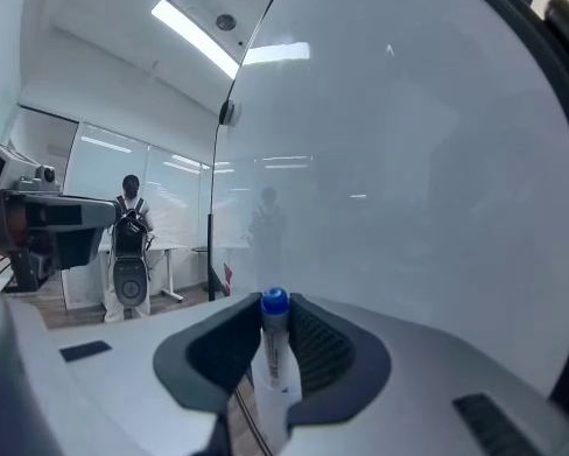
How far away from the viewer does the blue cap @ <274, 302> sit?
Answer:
The depth is 10.1 centimeters.
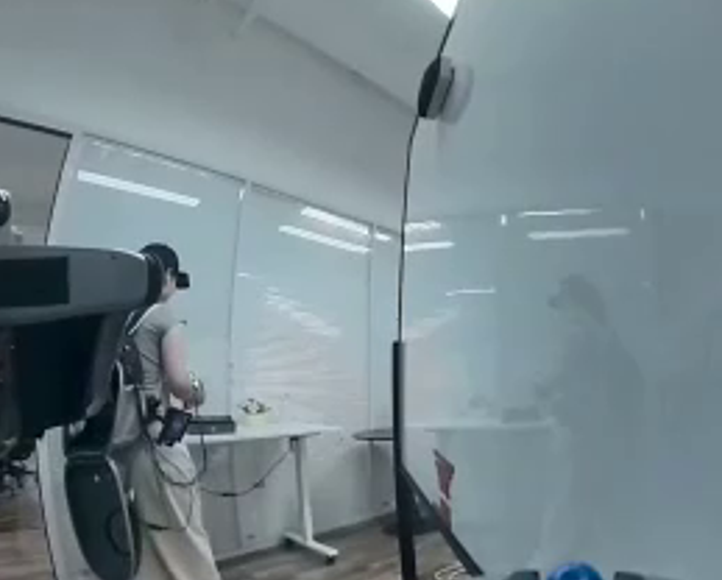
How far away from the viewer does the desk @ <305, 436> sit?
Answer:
The depth is 264.2 centimeters.
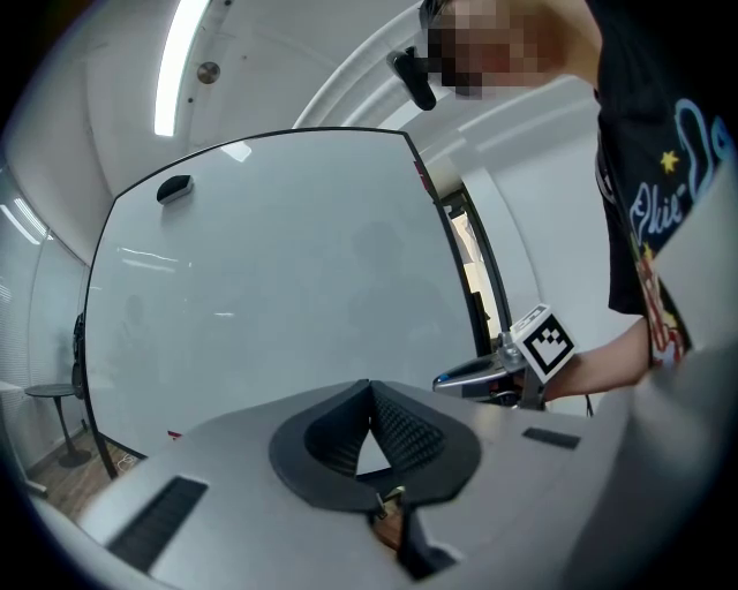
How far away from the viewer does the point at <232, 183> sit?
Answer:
The depth is 32.7 centimeters.
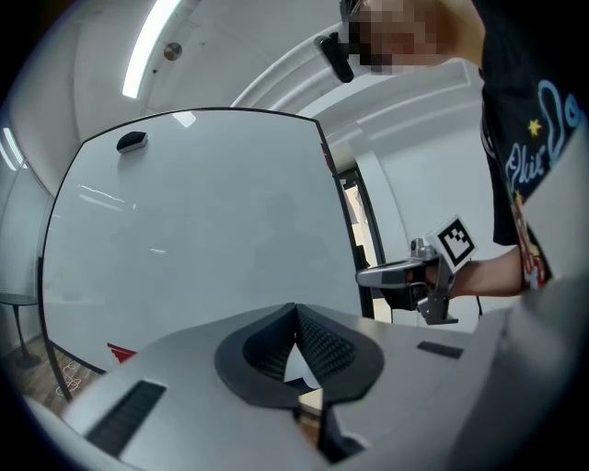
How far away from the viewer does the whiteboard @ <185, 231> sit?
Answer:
The depth is 27.3 centimeters.
